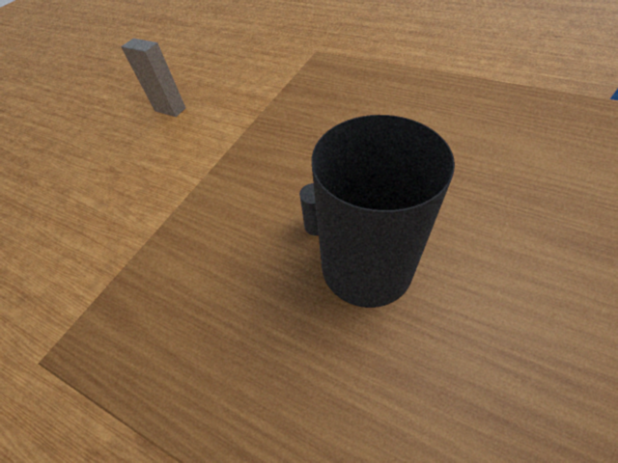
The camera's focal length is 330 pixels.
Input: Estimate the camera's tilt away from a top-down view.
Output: 36°
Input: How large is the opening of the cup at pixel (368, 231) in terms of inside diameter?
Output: 3.6 inches
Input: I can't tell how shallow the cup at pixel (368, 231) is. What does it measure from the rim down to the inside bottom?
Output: 5.6 inches
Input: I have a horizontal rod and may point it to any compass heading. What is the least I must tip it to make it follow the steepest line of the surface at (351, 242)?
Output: 90°
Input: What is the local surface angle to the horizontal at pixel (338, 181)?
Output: 90°
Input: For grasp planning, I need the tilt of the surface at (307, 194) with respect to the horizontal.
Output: 0°
